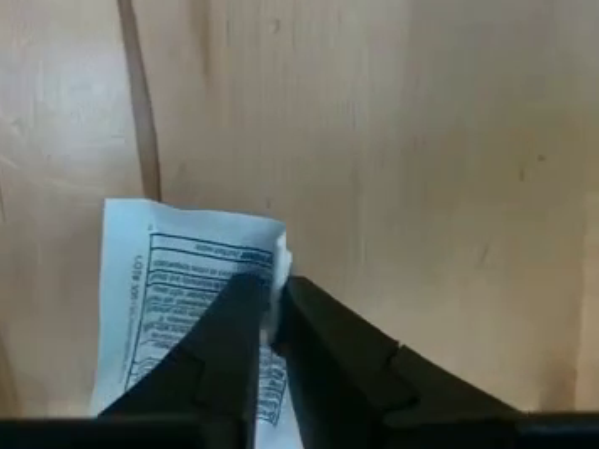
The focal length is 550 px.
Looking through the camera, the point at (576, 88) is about 4 inches away.
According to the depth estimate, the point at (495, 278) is 5 inches from the camera.
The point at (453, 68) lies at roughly 4 inches from the camera.
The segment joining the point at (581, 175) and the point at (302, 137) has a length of 2 inches.
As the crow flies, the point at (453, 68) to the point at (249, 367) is 3 inches.
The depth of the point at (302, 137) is 4 inches.
